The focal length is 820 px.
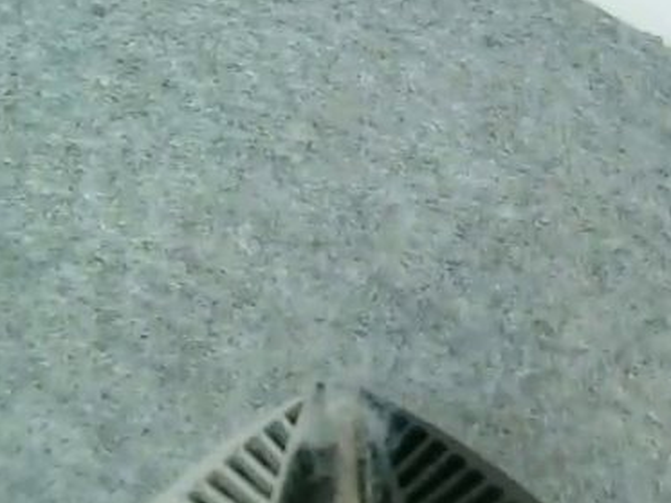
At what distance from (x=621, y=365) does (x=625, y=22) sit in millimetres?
152

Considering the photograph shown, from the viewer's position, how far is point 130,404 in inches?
7.13

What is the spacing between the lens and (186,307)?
0.197 m

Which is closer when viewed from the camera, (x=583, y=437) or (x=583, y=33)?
(x=583, y=437)

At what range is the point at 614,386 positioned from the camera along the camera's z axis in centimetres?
22.8

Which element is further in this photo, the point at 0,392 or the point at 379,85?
the point at 379,85

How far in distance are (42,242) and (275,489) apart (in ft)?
0.366

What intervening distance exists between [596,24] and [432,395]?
0.556 ft

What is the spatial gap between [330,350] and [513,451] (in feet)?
0.178

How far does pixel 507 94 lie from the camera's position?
10.82 inches

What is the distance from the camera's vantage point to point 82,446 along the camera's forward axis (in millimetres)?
173

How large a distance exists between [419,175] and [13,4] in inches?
4.56

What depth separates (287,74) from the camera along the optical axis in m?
0.247

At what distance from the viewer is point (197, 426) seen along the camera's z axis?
7.21 inches

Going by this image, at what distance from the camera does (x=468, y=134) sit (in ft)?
0.854

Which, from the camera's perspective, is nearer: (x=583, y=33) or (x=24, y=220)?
(x=24, y=220)

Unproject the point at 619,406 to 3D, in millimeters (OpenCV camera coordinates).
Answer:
(81, 44, 225)

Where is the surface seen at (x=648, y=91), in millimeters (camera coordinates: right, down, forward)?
(115, -59, 296)

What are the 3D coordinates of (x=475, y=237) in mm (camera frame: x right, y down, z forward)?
(41, -4, 241)

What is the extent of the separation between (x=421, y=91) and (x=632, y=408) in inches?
4.62

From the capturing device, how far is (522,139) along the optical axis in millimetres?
268
